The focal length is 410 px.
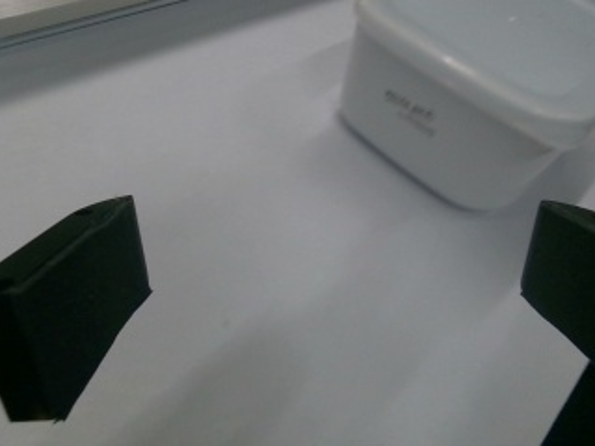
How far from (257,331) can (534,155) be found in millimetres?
136

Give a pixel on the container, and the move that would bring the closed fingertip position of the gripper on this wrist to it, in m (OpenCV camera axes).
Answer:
[488,91], offset (0.063, -0.054, 0.045)

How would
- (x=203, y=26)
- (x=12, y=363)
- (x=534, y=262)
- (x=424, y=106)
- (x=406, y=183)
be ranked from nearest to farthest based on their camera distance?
(x=12, y=363), (x=534, y=262), (x=424, y=106), (x=406, y=183), (x=203, y=26)

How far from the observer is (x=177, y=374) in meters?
0.135

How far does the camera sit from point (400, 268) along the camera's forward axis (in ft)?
0.563

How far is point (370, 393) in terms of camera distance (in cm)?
13.9

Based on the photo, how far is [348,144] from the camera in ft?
0.701

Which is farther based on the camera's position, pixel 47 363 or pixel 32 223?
pixel 32 223

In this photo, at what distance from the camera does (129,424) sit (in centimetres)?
12.4

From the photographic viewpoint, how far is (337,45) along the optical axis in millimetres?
269

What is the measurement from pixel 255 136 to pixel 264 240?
0.064m

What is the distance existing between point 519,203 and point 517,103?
7.1 cm

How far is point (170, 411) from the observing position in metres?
0.128

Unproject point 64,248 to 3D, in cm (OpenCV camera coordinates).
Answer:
(-4.0, 0.4, 7.0)

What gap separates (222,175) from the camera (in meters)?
0.188

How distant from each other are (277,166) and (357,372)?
0.102 metres

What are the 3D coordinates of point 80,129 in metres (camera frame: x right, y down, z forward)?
(-0.103, -0.045, 0.194)

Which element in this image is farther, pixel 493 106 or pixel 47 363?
pixel 493 106
